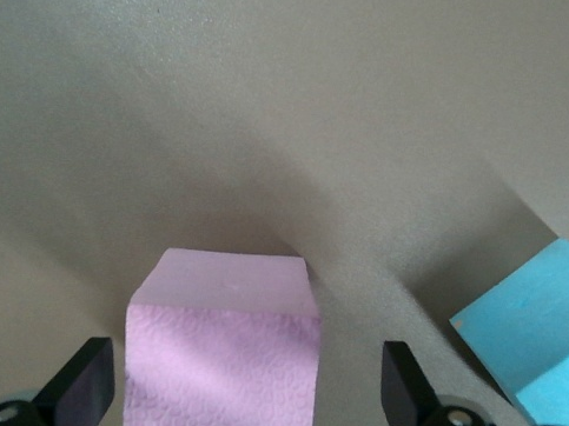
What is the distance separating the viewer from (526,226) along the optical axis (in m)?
0.20

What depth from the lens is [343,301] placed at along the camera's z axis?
0.677 ft

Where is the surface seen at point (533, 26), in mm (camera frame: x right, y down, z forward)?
(104, -78, 187)

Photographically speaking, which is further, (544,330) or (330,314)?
(330,314)

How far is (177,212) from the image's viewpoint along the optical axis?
0.20 m

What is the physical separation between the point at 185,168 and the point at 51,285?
79 mm

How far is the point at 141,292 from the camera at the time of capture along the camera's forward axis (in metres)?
0.14

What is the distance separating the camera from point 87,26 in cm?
18.0

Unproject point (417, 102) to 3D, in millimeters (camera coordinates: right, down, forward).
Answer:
(56, -47, 191)

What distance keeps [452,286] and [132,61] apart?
0.17 meters

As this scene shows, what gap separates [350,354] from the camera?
0.21 m

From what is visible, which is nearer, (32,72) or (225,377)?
(225,377)

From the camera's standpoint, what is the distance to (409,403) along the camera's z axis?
12.2 cm

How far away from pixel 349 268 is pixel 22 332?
14.8 centimetres

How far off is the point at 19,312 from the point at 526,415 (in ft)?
0.69

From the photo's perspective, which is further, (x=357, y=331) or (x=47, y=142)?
(x=357, y=331)

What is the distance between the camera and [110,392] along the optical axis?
15.1 cm
